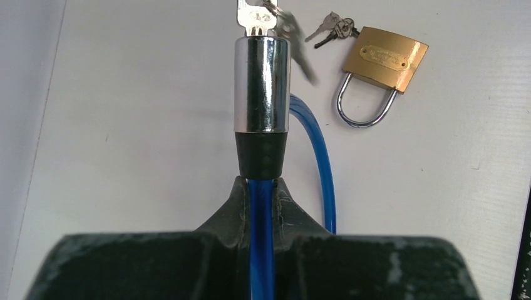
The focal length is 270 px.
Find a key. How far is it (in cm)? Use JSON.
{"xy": [257, 19], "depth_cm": 11.7}
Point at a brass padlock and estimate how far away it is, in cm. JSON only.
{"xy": [386, 55], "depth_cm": 26.5}
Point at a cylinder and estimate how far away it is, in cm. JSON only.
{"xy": [262, 59], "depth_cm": 10.8}
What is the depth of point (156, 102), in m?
0.395
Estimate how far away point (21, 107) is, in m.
0.485
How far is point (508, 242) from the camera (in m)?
0.232
